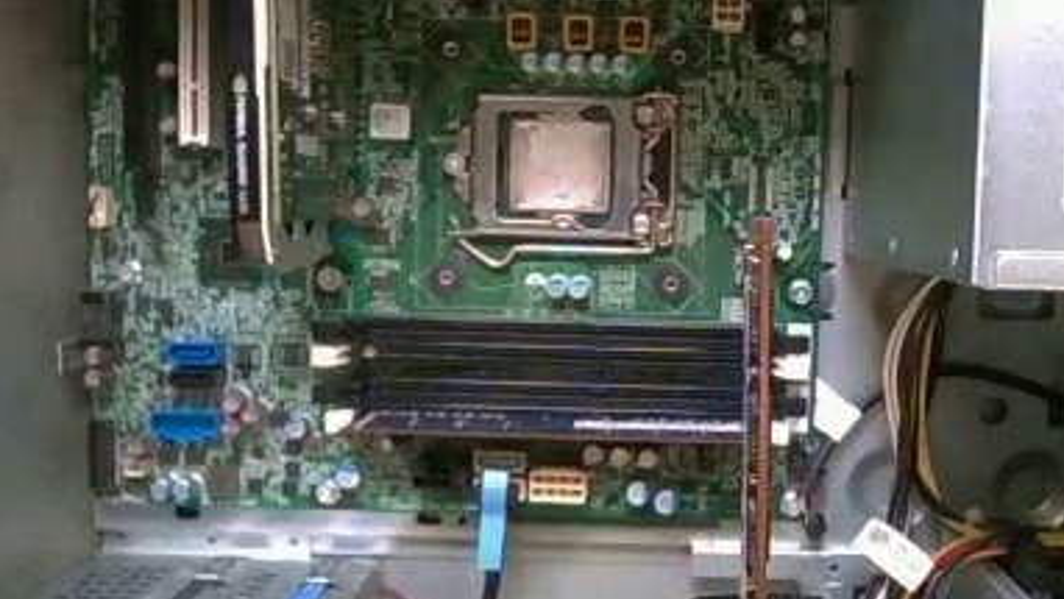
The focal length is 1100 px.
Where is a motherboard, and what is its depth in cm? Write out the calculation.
Location: (455, 98)
Opposite edges: (90, 114), (825, 140)
Apparent size = √((825 − 90)² + (140 − 114)²) = 735 px
Physical size ≈ 24.4 cm
Depth = focal length × physical size ÷ apparent size = 1100 × 24.4 ÷ 735 = 36.5 cm
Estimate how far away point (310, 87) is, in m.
0.32
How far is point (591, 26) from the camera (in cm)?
36.0
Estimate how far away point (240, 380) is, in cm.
37.2
